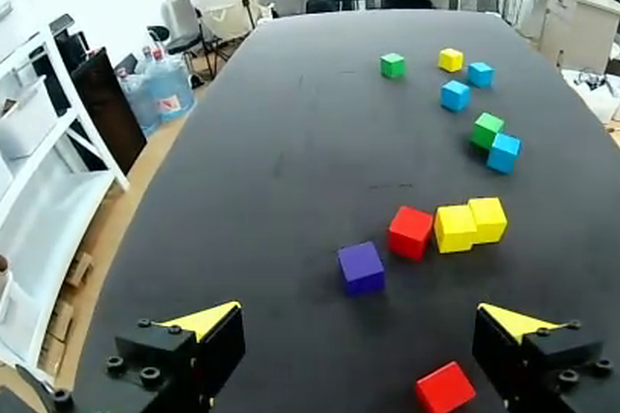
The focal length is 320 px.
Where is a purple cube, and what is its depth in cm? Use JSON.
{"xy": [361, 267], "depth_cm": 24.5}
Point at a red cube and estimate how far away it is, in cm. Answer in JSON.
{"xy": [409, 233], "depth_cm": 26.3}
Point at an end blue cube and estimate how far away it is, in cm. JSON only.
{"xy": [480, 73], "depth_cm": 46.1}
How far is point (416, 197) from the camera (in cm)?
32.9
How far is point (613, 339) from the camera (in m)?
0.198
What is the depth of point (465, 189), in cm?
33.2
